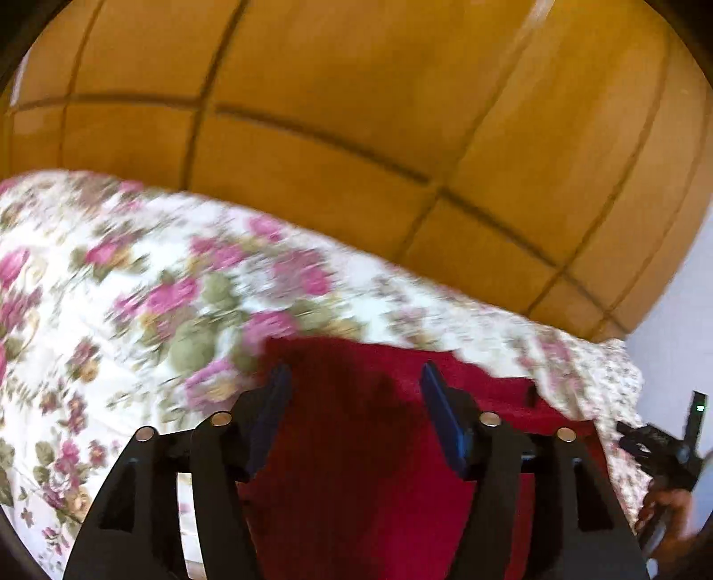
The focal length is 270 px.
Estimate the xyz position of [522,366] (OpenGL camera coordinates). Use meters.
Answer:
(0.265, -0.109, -0.371)

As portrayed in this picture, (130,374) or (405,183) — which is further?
(405,183)

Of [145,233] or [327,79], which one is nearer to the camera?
[145,233]

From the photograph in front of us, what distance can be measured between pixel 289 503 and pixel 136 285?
0.731ft

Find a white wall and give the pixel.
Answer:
(678,348)

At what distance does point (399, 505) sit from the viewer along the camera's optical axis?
0.517 ft

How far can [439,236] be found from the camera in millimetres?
452

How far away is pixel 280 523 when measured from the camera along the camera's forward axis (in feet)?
0.410

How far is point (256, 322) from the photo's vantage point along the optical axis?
23.3cm

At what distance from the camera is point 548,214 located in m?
0.415

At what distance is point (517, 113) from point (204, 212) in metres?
0.489

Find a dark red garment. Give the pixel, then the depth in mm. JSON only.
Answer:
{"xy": [357, 469], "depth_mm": 170}

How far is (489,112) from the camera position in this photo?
307 millimetres

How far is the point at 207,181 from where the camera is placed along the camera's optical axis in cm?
36.8

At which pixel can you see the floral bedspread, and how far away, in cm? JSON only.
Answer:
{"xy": [134, 312], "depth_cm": 17.8}

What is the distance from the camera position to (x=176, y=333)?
0.624ft

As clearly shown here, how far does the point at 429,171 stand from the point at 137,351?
425 millimetres

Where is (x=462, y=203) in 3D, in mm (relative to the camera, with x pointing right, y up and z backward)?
(174, 155, -411)

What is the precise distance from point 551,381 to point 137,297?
609mm

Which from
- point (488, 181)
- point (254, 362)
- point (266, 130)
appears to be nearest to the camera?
point (254, 362)
